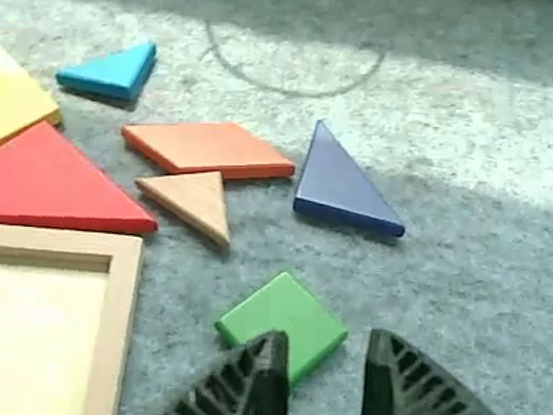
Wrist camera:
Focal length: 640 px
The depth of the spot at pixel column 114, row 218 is 25.7 cm.
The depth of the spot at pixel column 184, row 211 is 26.3 cm.
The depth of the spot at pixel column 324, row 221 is 27.5 cm.
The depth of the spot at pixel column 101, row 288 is 24.6 cm.
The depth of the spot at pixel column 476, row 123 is 31.4 cm.
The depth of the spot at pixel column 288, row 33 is 33.8 cm.
